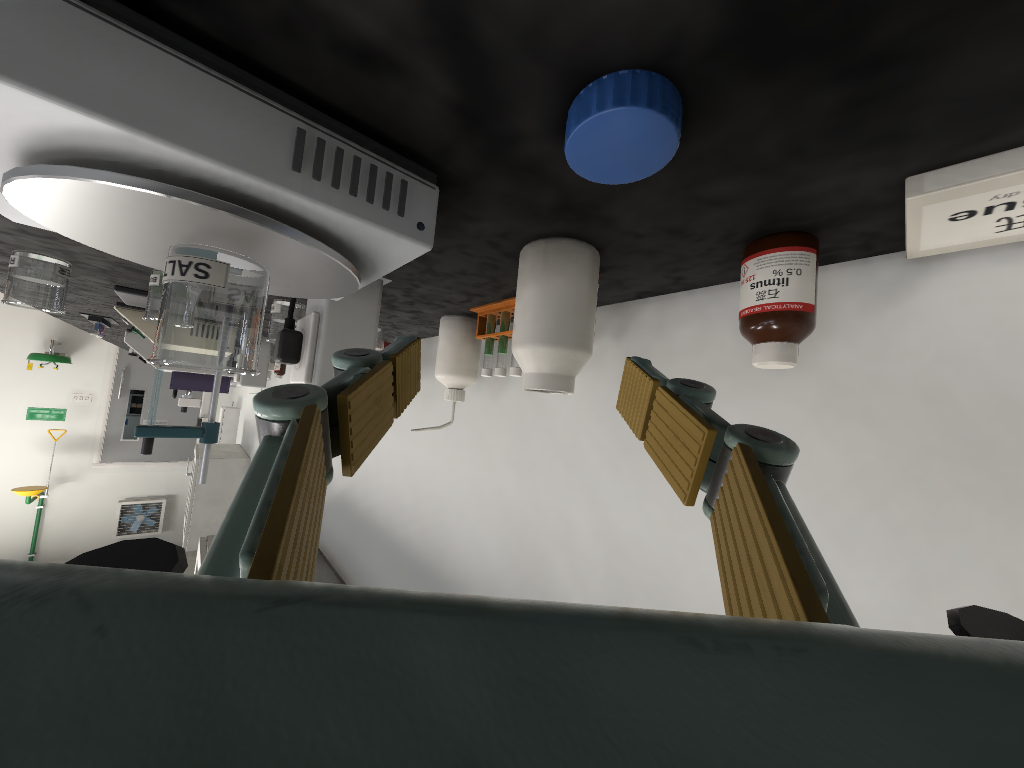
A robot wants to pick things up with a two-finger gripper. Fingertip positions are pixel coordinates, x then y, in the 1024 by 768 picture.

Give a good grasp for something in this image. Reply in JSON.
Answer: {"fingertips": [[546, 131], [704, 117]]}

